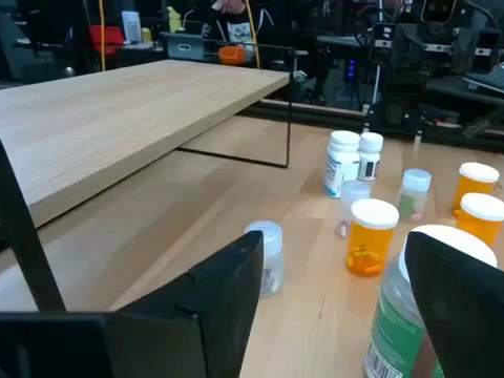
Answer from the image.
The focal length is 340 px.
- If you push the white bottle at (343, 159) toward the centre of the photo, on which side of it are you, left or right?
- Right
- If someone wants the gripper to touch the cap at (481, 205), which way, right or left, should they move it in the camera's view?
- Right
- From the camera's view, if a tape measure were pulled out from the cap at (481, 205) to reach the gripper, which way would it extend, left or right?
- Left
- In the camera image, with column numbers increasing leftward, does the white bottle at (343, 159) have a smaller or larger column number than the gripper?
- Smaller
